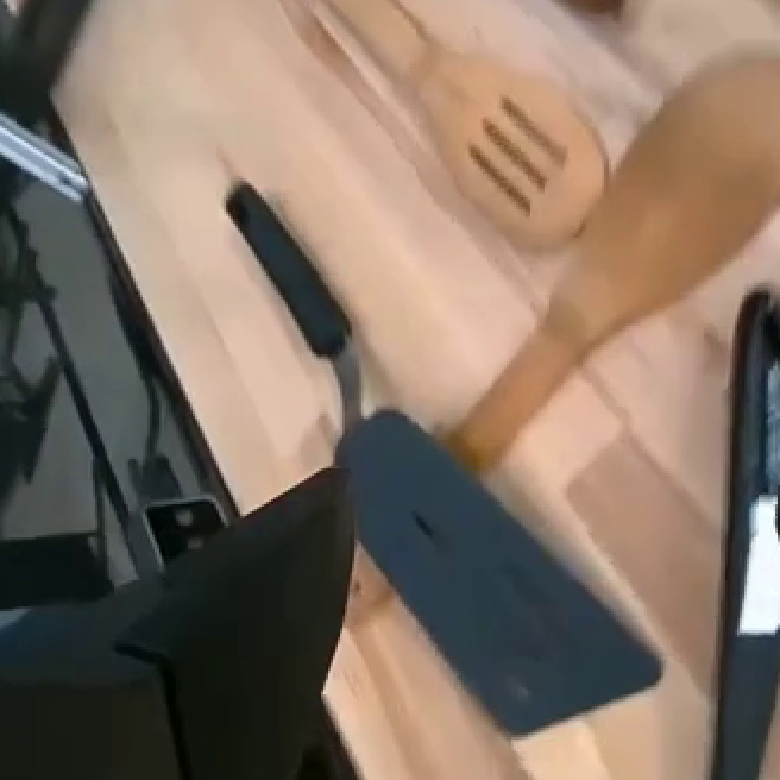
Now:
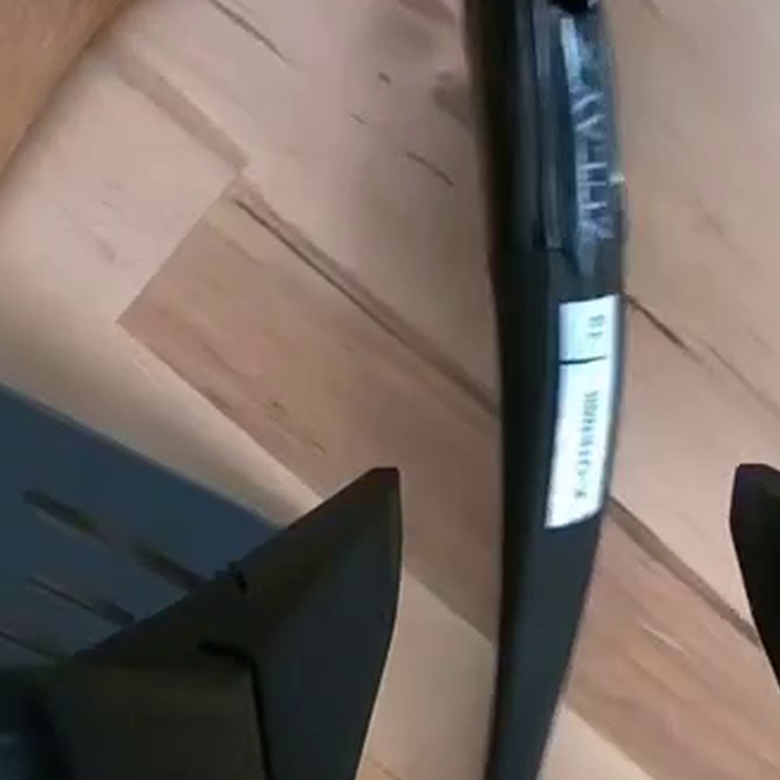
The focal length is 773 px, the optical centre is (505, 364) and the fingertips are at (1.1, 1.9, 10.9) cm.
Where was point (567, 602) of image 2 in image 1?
[764, 683]
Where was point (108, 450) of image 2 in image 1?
[542, 547]
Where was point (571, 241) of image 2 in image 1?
[766, 478]
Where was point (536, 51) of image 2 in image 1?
[748, 383]
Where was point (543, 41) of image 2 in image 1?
[752, 379]
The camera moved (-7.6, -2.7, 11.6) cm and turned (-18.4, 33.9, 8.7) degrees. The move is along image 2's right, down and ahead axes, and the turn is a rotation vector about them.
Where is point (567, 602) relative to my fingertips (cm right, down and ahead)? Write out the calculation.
Same point in image 1: (764, 683)
Lens distortion: small
Without the rotation = (764, 683) rotated by (18.4, -33.9, -8.7) degrees = (312, 404)
Disparity in x = 312 - 567 = -255 px
Pixels from centre = 312 - 505 = -193 px
Depth = (focal length * move right - pixels from centre * move ahead) / disparity = (773 * (-7.6) - (-193) * 11.6) / (-255) = (-5874.8 - (-2238.8)) / (-255) = -3636 / (-255) = 14.3 cm
Right of the camera = (x - centre x) * depth / focal length = (567 - 505) * 14.3 / 773 = 1.1 cm
Down from the camera = (y - centre y) * depth / focal length = (602 - 364) * 14.3 / 773 = 4.4 cm
Offset = (right, down, depth) - fingertips = (1.1, 4.4, 14.3) - (1.1, 1.9, 10.9) = (0.0, 2.5, 3.4) cm
Is that point where the fingertips would close? no
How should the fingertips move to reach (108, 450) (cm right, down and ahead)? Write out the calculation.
Same point in image 1: (542, 547)
Lens distortion: small
Without the rotation = (542, 547) rotated by (18.4, -33.9, -8.7) degrees = (54, 328)
Disparity in y = 328 - 450 = -122 px
Pixels from centre = 328 - 364 = -36 px
Depth = (focal length * move down - pixels from centre * move ahead) / disparity = (773 * (-2.7) - (-36) * 11.6) / (-122) = (-2087.1 - (-417.6)) / (-122) = -1669.5 / (-122) = 13.7 cm
Right of the camera = (x - centre x) * depth / focal length = (108 - 505) * 13.7 / 773 = -7.0 cm
Down from the camera = (y - centre y) * depth / focal length = (450 - 364) * 13.7 / 773 = 1.5 cm
Offset = (right, down, depth) - fingertips = (-7.0, 1.5, 13.7) - (1.1, 1.9, 10.9) = (-8.1, -0.4, 2.8) cm
Is that point where the fingertips would close? no
